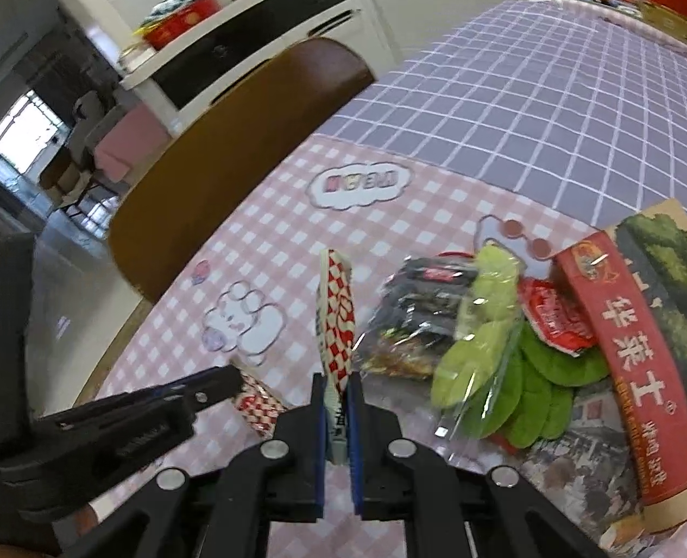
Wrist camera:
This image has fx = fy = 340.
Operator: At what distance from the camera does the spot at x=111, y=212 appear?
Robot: 2467 mm
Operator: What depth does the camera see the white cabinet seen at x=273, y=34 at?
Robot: 877 mm
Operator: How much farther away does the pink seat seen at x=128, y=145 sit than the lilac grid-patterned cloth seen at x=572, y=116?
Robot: 1785 mm
